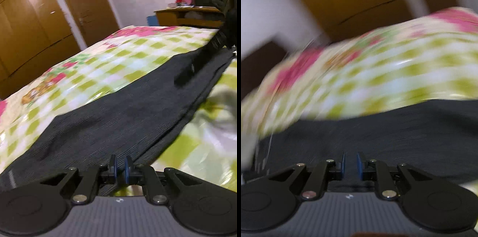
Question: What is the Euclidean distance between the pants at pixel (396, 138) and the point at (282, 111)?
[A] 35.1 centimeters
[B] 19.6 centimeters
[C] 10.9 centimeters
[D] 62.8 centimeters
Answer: D

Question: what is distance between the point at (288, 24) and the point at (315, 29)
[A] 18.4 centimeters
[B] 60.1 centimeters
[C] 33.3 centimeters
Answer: B

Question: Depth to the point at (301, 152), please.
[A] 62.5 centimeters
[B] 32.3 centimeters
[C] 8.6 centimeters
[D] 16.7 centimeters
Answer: B

